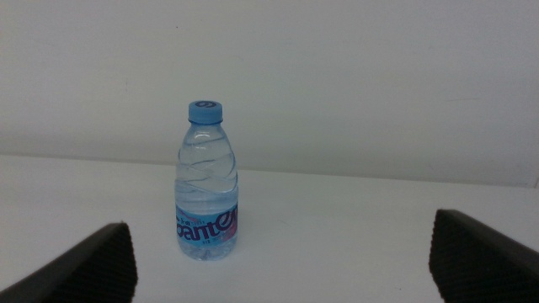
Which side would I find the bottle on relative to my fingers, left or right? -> left
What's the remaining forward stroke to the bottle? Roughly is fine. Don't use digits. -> twenty-three centimetres
